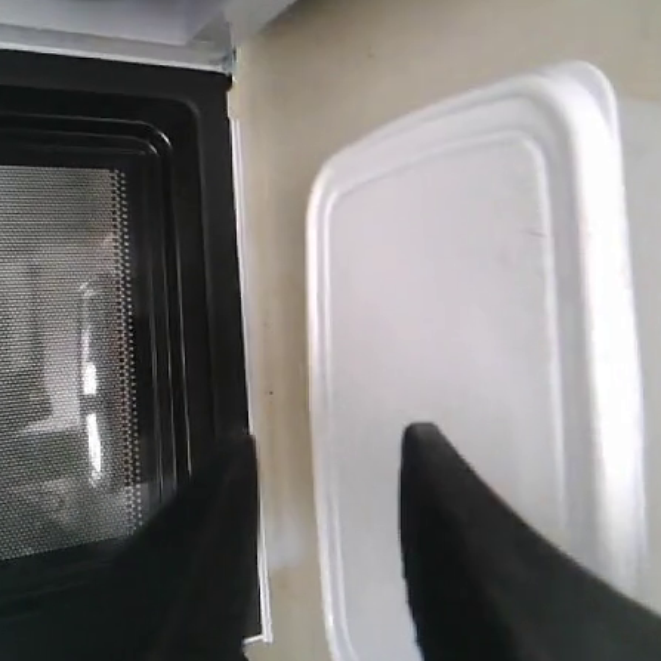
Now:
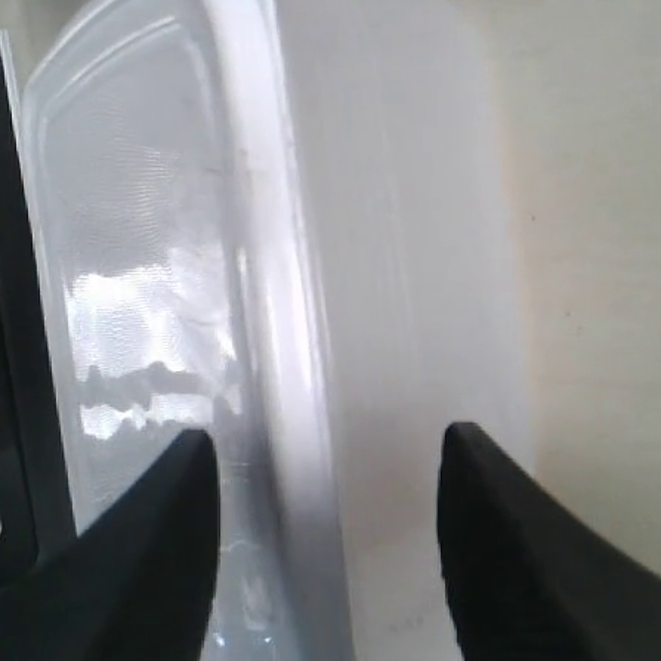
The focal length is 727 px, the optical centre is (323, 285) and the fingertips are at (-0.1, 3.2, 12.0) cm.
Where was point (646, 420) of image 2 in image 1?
out of view
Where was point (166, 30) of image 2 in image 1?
[501, 132]
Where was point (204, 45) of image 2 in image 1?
[548, 145]
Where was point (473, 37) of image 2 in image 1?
out of view
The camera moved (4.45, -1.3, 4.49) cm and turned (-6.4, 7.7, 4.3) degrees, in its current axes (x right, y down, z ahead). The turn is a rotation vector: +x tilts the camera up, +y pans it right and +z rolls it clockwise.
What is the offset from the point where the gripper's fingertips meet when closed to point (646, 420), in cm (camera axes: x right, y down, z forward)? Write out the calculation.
In image 1: out of view, so can't triangulate
Depth ≈ 12.8 cm
Right of the camera = (x - centre x) × depth / focal length = (646 - 323) × 12.8 / 727 = 5.7 cm
Down from the camera = (y - centre y) × depth / focal length = (420 - 285) × 12.8 / 727 = 2.4 cm
From the fingertips = (right, down, depth) - fingertips = (5.7, 2.4, 12.8) - (-0.1, 3.2, 12.0) = (5.8, -0.8, 0.8) cm
Would closing now pinch that exact spot? no
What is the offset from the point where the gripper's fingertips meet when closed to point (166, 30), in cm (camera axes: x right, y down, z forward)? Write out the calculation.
In image 1: (501, 132)
Lens distortion: small
Corrected for the turn = (501, 132) rotated by (6.4, -7.7, -4.3) degrees = (389, 40)
Shift in x = 389 - 166 = 223 px
Pixels from centre = 389 - 323 = 66 px
Depth = (focal length × move right - pixels from centre × move ahead) / shift = (727 × 4.45 - 66 × 4.49) / 223 = (3235.15 - 296.34) / 223 = 2938.81 / 223 = 13.2 cm
Right of the camera = (x - centre x) × depth / focal length = (166 - 323) × 13.2 / 727 = -2.9 cm
Down from the camera = (y - centre y) × depth / focal length = (30 - 285) × 13.2 / 727 = -4.6 cm
From the fingertips = (right, down, depth) - fingertips = (-2.9, -4.6, 13.2) - (-0.1, 3.2, 12.0) = (-2.8, -7.8, 1.2) cm
Would closing now pinch that exact spot? no
